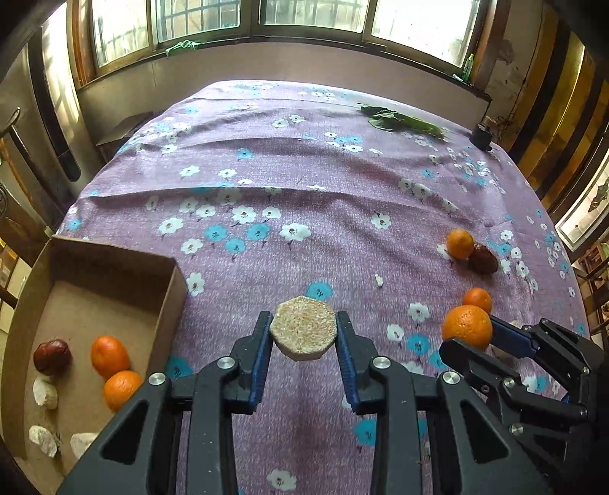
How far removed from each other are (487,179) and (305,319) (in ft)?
1.469

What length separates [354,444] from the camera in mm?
121

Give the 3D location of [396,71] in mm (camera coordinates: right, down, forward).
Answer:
(459, -925, 829)

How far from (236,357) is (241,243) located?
0.463 feet

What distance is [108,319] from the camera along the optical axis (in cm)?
14.7

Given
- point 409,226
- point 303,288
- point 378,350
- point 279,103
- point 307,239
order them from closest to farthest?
point 378,350, point 303,288, point 307,239, point 409,226, point 279,103

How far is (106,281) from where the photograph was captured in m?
0.165

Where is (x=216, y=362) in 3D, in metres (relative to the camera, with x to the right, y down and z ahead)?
(-0.032, 0.039, 0.076)

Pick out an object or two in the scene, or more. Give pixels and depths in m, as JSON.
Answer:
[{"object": "cardboard box", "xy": [173, 284], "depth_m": 0.145}, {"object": "round sesame cake", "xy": [303, 328], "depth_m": 0.106}, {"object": "floral cloth", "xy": [289, 160], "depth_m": 0.285}]

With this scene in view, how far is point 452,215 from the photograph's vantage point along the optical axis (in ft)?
0.839

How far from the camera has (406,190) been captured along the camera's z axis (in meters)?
0.267

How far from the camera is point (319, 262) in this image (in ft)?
0.674

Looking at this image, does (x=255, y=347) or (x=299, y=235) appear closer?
(x=255, y=347)

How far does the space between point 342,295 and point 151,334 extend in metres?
0.160

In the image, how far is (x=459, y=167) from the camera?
341 millimetres

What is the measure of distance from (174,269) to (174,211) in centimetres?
10.9

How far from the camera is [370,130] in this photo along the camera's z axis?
1.206ft
